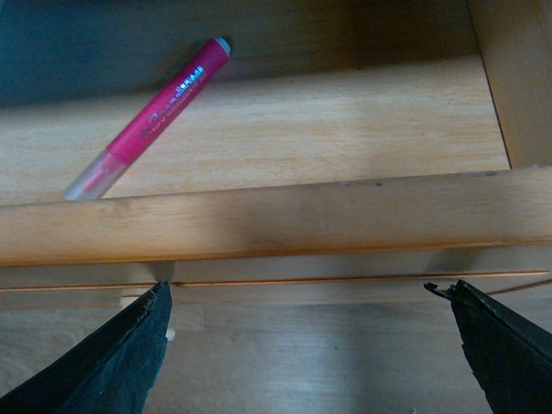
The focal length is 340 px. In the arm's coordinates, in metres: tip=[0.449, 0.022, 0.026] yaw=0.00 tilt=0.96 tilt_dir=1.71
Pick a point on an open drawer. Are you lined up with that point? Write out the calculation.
Open drawer: at (259, 225)
Where the gripper would land if it went straight down: (303, 288)
Error right in the image ~ -0.005 m
Error up in the image ~ 0.006 m
Image right, in the arm's axes = (cos(yaw), sin(yaw)) = (cos(0.00), sin(0.00)) = (1.000, 0.000)
Image up, in the arm's axes = (-sin(yaw), cos(yaw)) = (0.000, 1.000)
Move = error right * image right + error up * image up = -0.005 * (1.000, 0.000) + 0.006 * (0.000, 1.000) = (-0.005, 0.006) m
Goal = tip + move = (0.449, 0.022) + (-0.005, 0.006) = (0.444, 0.028) m
Distance to move = sqrt((-0.005)**2 + 0.006**2) = 0.008 m
Lined up (within 0.02 m)? 0.008 < 0.02, so yes
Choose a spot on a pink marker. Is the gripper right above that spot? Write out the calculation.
Pink marker: at (152, 120)
Where the gripper would land if it went straight down: (303, 288)
Error right in the image ~ -0.089 m
Error up in the image ~ 0.106 m
Image right, in the arm's axes = (cos(yaw), sin(yaw)) = (cos(0.00), sin(0.00)) = (1.000, 0.000)
Image up, in the arm's axes = (-sin(yaw), cos(yaw)) = (0.000, 1.000)
Move = error right * image right + error up * image up = -0.089 * (1.000, 0.000) + 0.106 * (0.000, 1.000) = (-0.089, 0.106) m
Goal = tip + move = (0.449, 0.022) + (-0.089, 0.106) = (0.360, 0.128) m
Distance to move = sqrt((-0.089)**2 + 0.106**2) = 0.138 m
Lined up (within 0.02 m)? 0.138 >= 0.02, so no
